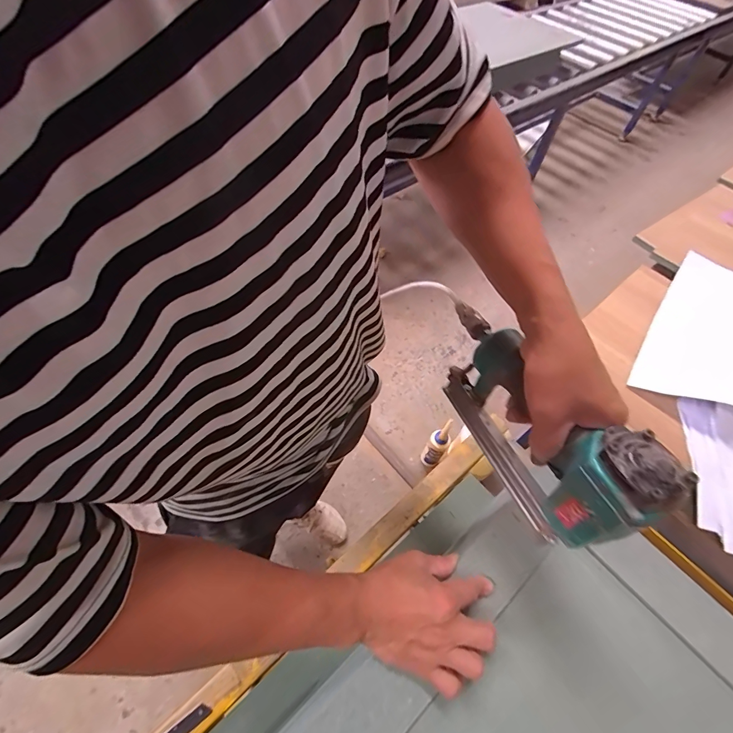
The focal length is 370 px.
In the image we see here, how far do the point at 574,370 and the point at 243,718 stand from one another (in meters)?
0.541

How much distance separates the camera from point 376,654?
1.164ft

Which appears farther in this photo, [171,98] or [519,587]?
[519,587]

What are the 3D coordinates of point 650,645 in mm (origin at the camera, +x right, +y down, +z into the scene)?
(295, 290, 385)

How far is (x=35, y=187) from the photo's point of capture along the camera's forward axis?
11.9 cm

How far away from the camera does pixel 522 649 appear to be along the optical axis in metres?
0.374

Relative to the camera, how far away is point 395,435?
1303mm

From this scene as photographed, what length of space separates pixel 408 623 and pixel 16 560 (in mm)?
290

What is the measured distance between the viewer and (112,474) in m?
0.203

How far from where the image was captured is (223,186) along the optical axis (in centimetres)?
14.7

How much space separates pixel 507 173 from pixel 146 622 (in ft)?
1.326

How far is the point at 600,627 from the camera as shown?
391 mm

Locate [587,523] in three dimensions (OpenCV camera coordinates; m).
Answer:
(0.171, 0.122, 0.287)

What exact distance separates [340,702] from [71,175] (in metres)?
0.433

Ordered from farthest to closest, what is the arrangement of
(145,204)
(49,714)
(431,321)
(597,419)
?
(431,321) → (49,714) → (597,419) → (145,204)

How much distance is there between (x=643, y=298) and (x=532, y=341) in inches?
26.59

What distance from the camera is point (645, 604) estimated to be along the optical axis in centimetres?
40.0

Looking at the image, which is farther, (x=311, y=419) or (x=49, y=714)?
(x=49, y=714)

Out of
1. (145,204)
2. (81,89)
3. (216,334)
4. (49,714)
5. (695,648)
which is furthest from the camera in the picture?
(49,714)

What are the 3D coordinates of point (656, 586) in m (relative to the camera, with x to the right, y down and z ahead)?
(0.318, 0.241, 0.406)

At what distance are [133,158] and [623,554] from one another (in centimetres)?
54.9

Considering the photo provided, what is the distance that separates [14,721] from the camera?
865 mm

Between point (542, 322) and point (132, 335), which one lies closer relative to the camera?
point (132, 335)
